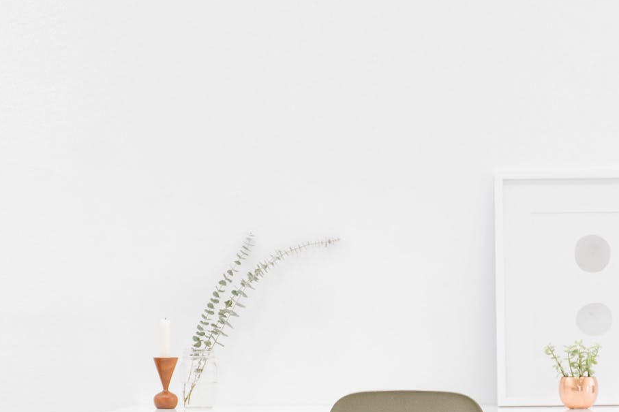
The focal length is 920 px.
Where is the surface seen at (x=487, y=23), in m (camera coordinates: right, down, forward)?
(0.47, -0.48, 2.39)

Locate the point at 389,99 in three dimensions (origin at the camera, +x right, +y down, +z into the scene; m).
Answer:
(0.21, -0.28, 2.41)

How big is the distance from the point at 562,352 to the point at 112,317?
1159 millimetres

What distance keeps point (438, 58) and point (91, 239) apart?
1.03 metres

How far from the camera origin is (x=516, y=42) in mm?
2378

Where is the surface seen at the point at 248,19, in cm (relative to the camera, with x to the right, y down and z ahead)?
(-16, -49, 248)

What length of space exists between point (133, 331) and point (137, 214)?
31 cm

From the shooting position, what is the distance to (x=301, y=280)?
2.39m

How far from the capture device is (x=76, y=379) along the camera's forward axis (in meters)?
2.46

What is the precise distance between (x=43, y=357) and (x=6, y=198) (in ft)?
1.42

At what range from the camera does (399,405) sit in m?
1.79

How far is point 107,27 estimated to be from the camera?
8.33 feet

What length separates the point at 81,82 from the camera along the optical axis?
254 centimetres

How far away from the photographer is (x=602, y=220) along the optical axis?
2.25 m

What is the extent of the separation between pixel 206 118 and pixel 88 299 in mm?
568

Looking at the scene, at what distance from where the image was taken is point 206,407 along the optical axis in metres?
2.30

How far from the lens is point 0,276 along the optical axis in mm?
2526

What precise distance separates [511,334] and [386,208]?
0.45m
